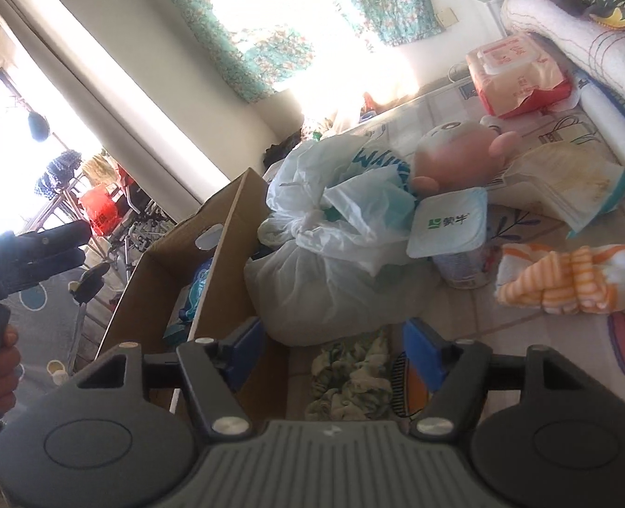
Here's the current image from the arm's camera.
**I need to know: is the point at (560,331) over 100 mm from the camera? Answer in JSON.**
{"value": true}

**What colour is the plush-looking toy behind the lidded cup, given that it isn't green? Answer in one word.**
Pink

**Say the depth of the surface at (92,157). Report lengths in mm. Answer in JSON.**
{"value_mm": 2462}

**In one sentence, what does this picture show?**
A gripper with blue-tipped jaws faces a cluttered surface holding a full plastic bag, an open cardboard box, a lidded cup, a pink toy and bits of cloth, with a bright window behind.

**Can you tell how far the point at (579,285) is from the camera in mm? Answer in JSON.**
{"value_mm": 175}

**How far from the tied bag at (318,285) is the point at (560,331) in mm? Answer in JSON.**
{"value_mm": 200}

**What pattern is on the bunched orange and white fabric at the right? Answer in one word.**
Stripes

